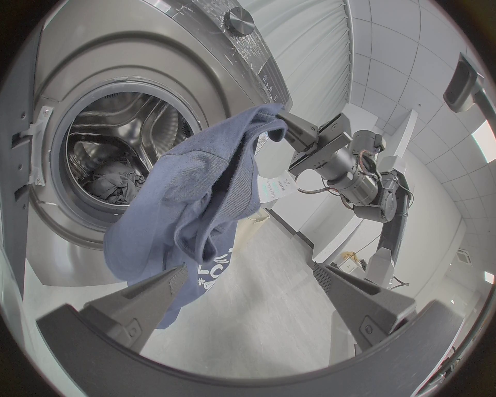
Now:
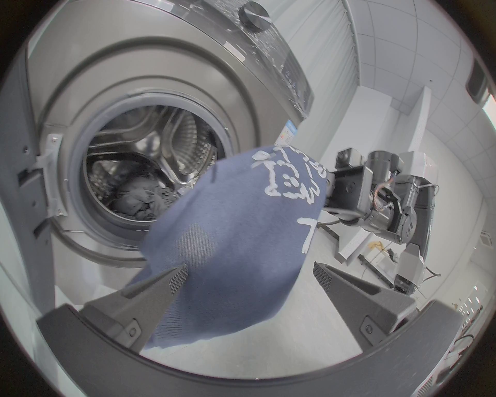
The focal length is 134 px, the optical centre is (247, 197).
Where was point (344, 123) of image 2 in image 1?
hidden
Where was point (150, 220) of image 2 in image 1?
[120, 205]
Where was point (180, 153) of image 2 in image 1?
[161, 145]
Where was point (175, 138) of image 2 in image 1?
[157, 129]
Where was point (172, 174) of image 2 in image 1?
[148, 164]
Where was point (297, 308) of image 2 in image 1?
[265, 310]
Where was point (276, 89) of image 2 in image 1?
[252, 91]
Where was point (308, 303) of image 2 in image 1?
[276, 306]
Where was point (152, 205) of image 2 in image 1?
[124, 190]
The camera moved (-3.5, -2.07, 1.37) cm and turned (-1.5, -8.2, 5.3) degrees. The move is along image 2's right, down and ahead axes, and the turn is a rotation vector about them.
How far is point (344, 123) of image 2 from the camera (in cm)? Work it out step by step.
Match in image 1: hidden, so can't triangulate
Estimated depth ≈ 193.1 cm
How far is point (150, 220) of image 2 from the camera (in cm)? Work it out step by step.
Match in image 1: (120, 205)
Lens distortion: too large to triangulate
Estimated depth ≈ 31.9 cm
